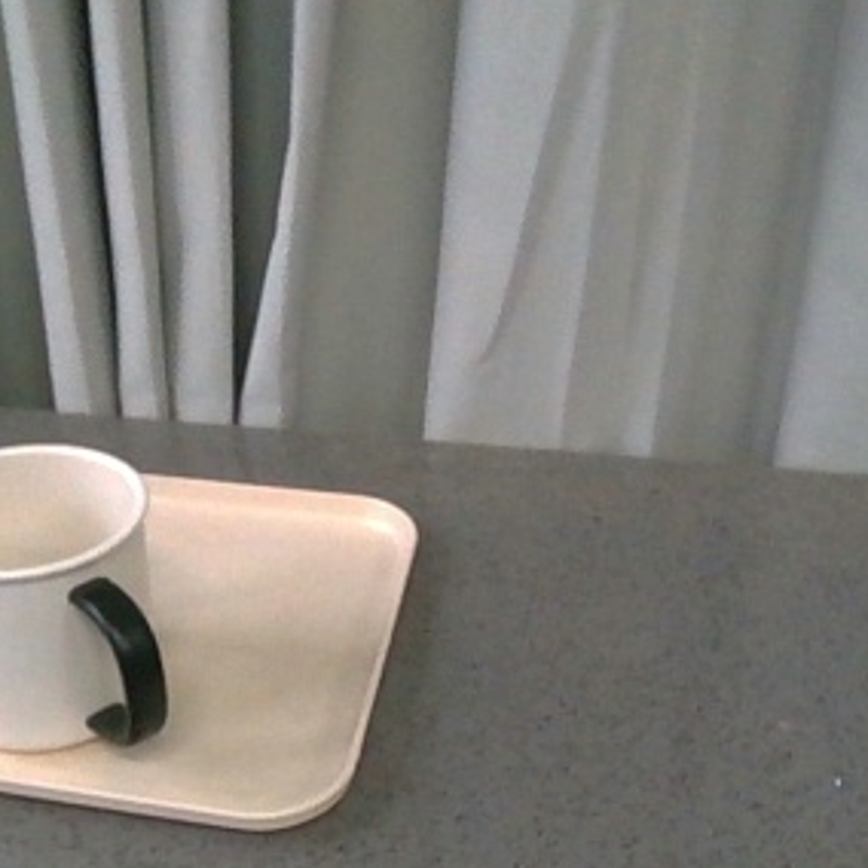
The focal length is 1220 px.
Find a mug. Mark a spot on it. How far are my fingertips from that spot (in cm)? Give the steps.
Where the fingertips would meet: at (438, 835), depth ≈ 10.0 cm
Mug: at (68, 646), depth ≈ 43.9 cm
Ahead = object depth − fingertip depth = 43.9 − 10.0 = 33.9 cm
Right of the fingertips ≈ -10.7 cm
Down from the fingertips ≈ 0.8 cm
Distance = √(ahead² + right² + down²) = √(33.9² + (-10.7)² + 0.8²) = 35.6 cm
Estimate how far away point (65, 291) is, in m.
0.67
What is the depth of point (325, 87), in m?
0.59
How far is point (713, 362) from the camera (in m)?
0.65
